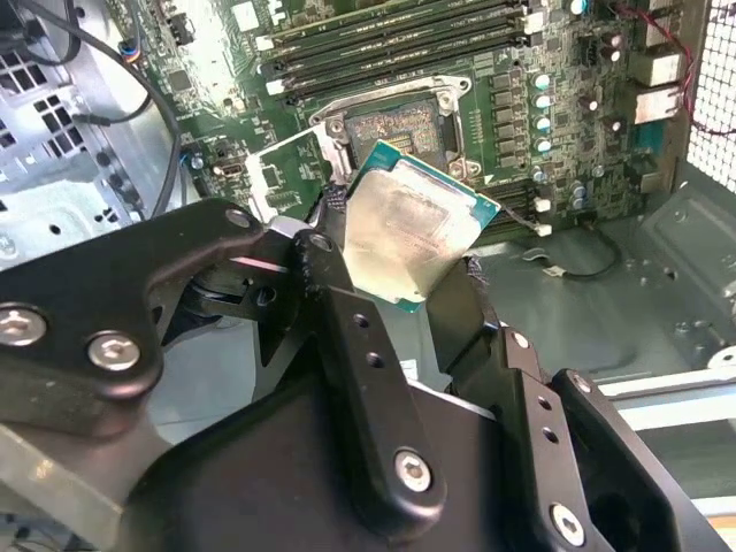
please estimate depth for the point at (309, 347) Approx. 8.9 cm.
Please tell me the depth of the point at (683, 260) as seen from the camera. Approx. 24.3 cm.
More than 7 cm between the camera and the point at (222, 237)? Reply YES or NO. YES.
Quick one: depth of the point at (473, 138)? Approx. 29.5 cm.
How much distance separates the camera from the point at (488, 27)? Approx. 25.6 cm.
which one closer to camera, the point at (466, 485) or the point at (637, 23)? The point at (466, 485).
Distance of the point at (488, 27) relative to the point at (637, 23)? Approx. 8.2 cm.
